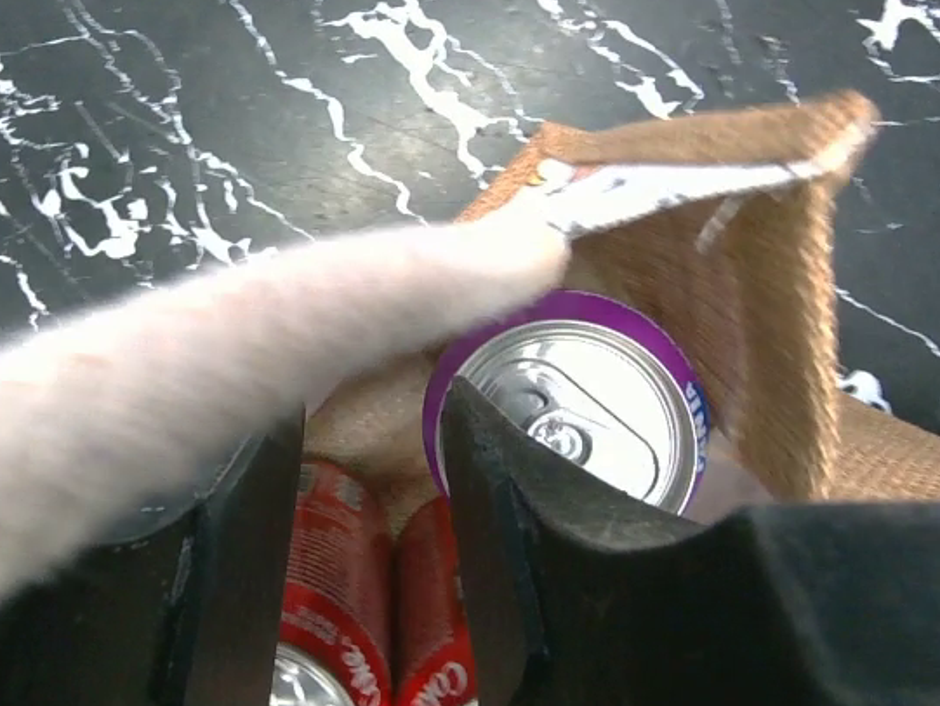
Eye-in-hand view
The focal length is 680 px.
fingertip plane to the canvas bag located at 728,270 ... 0.4 inches.
the purple beverage can located at 577,367 L-R distance from jaws ... 1.9 inches right.
forward distance from the gripper tips along the gripper's axis to the purple beverage can located at 577,367 ... 0.5 inches.
the canvas bag L/R of the fingertips ... Right.
lateral correction for the red can located at 339,567 ... 0.3 inches left.
